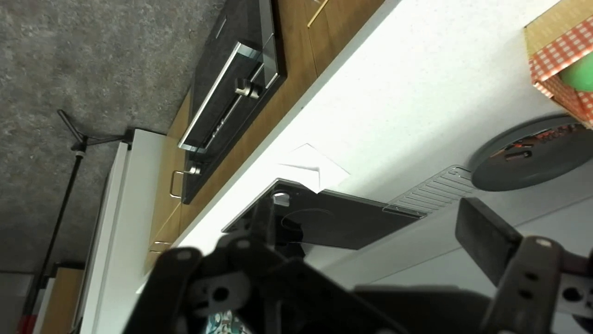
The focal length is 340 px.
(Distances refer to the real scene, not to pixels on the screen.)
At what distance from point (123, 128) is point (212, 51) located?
0.731m

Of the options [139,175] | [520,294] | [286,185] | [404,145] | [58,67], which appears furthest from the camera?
[139,175]

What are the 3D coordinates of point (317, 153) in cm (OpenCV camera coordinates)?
(3.7, -2.6, 64.4)

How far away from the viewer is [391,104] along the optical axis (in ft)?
1.796

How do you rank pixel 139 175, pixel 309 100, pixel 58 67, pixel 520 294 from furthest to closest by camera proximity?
pixel 139 175 → pixel 58 67 → pixel 309 100 → pixel 520 294

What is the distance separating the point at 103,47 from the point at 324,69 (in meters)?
1.021

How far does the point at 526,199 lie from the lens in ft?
2.650

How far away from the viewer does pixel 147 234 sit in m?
1.402

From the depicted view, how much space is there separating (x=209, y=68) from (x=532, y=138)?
0.878m

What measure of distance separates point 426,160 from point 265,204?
638 millimetres

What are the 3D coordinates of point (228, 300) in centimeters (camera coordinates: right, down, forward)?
(-2.4, 4.6, 11.7)

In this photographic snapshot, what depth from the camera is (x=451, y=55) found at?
0.477 m

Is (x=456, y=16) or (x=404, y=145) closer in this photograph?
(x=456, y=16)

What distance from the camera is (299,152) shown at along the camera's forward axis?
63.5 cm

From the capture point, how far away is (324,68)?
1.747 feet

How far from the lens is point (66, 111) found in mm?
1434

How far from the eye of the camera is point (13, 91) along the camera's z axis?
1.311 metres

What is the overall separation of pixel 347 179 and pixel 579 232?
500 millimetres

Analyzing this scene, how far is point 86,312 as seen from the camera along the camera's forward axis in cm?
119.1

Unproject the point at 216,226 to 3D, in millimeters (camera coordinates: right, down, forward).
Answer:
(-213, 156, 888)

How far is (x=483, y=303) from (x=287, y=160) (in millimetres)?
571

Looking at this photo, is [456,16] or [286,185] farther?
[286,185]

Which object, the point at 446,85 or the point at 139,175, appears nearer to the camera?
the point at 446,85
